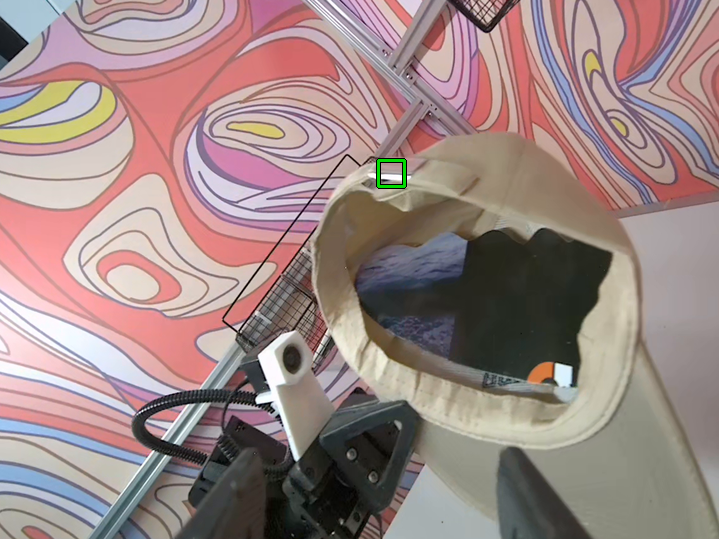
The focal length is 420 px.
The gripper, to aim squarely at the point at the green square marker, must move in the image up.
